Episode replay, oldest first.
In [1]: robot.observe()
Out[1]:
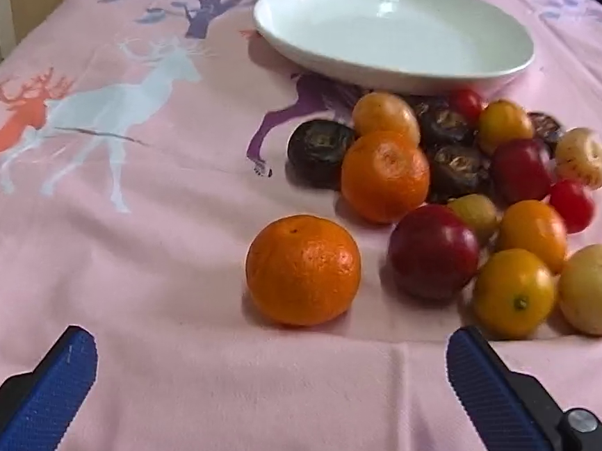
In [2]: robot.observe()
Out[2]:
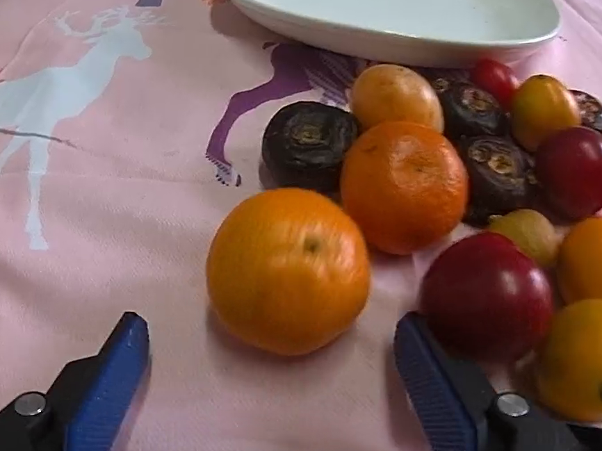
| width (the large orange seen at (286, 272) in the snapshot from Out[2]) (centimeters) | 4.4 |
